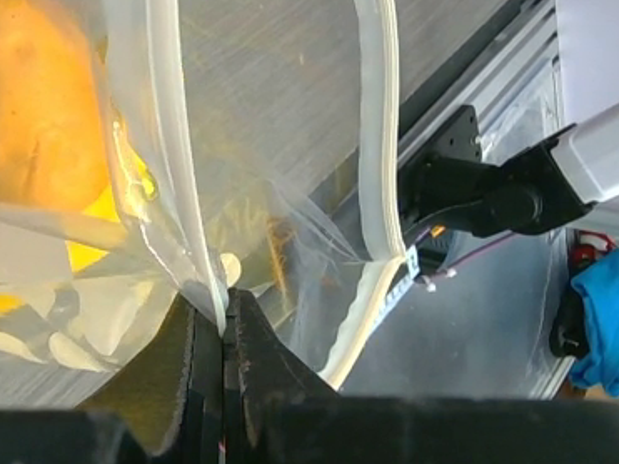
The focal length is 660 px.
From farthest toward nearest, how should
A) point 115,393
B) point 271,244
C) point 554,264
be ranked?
point 554,264 > point 271,244 > point 115,393

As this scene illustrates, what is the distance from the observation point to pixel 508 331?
33.79 inches

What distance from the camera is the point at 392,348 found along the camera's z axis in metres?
0.647

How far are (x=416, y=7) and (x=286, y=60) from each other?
0.527 ft

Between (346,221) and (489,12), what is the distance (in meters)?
0.280

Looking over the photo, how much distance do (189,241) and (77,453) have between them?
0.097 m

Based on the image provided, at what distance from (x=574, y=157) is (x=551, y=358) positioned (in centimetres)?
58.6

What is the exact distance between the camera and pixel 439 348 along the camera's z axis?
2.370 feet

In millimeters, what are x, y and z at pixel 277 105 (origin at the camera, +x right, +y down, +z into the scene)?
(-23, -90, 466)

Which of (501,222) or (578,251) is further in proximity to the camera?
(578,251)

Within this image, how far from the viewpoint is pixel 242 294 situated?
5.30 inches

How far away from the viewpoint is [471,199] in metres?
0.566

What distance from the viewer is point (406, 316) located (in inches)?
25.77

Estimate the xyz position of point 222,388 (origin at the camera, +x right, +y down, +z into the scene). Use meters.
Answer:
(-0.012, 0.021, 0.090)

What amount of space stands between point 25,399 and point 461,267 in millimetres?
494

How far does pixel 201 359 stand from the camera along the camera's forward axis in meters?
0.097

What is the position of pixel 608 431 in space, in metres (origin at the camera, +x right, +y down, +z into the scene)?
(0.016, 0.010, 0.036)

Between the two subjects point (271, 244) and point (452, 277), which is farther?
point (452, 277)

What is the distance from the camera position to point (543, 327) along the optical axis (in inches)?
37.59

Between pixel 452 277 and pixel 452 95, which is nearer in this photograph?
pixel 452 95

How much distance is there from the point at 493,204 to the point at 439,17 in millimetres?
180

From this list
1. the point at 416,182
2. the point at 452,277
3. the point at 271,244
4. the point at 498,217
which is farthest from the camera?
the point at 452,277

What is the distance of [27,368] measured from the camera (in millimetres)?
347
